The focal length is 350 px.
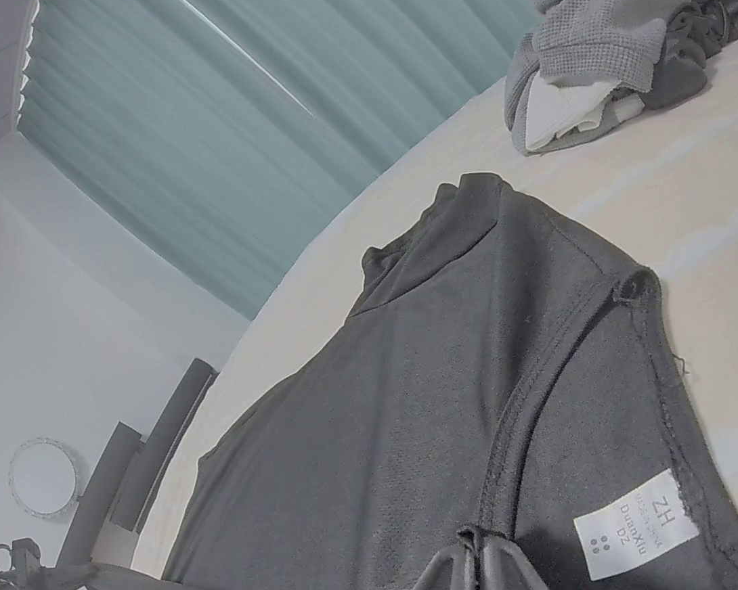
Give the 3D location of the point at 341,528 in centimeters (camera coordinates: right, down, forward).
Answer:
(-1.8, 10.7, 14.5)

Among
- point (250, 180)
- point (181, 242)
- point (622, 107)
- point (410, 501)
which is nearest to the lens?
point (410, 501)

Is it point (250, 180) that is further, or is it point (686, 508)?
point (250, 180)

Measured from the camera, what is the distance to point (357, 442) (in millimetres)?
185

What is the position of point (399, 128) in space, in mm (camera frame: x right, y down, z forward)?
(108, -737, 1531)

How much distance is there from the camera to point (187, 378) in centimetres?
231.1

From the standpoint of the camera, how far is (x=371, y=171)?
1.714m

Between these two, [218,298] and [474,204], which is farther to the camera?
[218,298]

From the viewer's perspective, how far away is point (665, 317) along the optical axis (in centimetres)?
8.9

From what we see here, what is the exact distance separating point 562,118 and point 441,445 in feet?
0.775

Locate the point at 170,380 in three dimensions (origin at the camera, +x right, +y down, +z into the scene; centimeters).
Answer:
(-137.7, 52.0, 229.4)

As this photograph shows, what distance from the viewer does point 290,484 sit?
218 mm

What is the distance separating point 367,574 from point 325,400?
0.512ft

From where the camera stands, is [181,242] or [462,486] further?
[181,242]

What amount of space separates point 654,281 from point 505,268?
0.070 meters

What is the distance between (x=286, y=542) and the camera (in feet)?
0.572

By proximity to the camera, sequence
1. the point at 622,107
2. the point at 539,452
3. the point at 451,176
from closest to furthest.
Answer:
1. the point at 539,452
2. the point at 622,107
3. the point at 451,176

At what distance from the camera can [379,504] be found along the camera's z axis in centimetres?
13.3

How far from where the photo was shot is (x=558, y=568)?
0.211 feet

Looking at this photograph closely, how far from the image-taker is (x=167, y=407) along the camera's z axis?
2.149 meters

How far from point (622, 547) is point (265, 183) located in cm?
210.1

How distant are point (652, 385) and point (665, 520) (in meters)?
0.040

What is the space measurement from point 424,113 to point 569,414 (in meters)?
1.589
